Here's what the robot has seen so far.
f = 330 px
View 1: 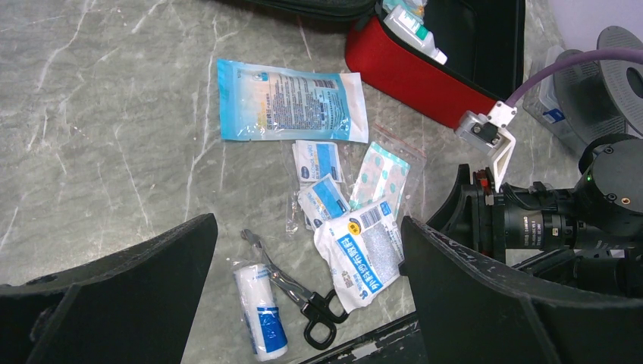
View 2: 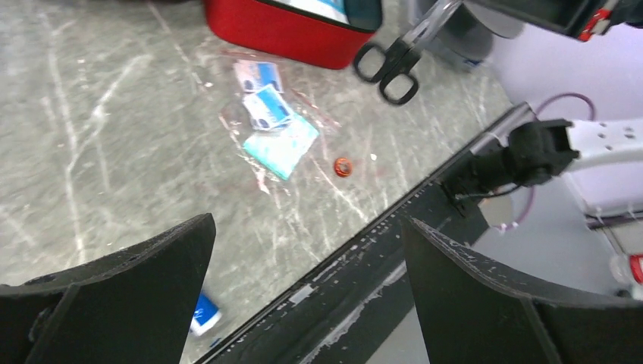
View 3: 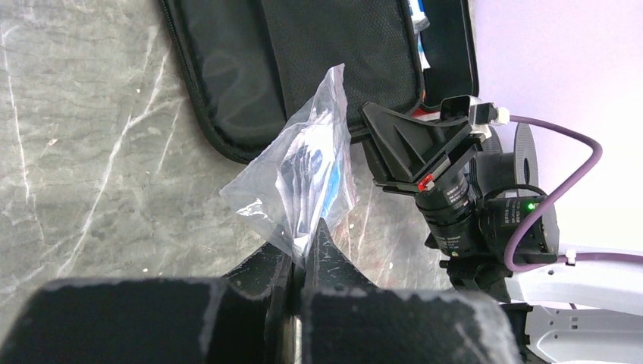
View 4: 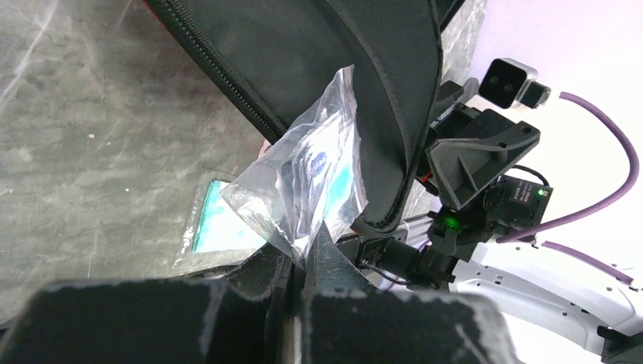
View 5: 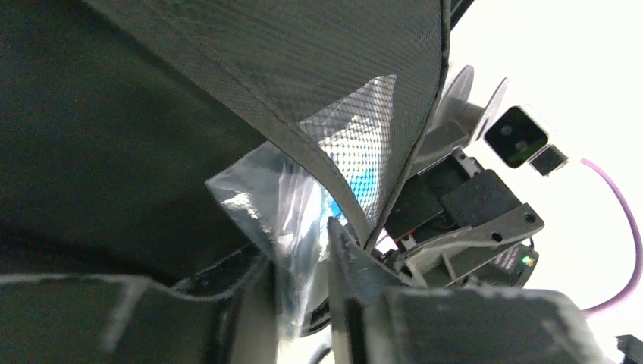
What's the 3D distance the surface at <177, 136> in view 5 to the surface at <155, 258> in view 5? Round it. The surface at <155, 258> in view 5 lies at a distance from the surface at <177, 136> in view 5 of about 4 centimeters.
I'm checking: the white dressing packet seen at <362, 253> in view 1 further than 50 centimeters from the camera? No
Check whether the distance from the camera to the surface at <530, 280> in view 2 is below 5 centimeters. No
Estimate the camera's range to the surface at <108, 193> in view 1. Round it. The surface at <108, 193> in view 1 sits 29 centimeters from the camera.
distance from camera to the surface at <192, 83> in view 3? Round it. The surface at <192, 83> in view 3 has a depth from the camera of 25 centimeters.
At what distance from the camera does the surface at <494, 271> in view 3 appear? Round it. The camera sees the surface at <494, 271> in view 3 at a depth of 35 centimeters.
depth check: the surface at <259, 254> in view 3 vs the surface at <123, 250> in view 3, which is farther Comparing the surface at <259, 254> in view 3 with the surface at <123, 250> in view 3, the object at greater depth is the surface at <123, 250> in view 3.
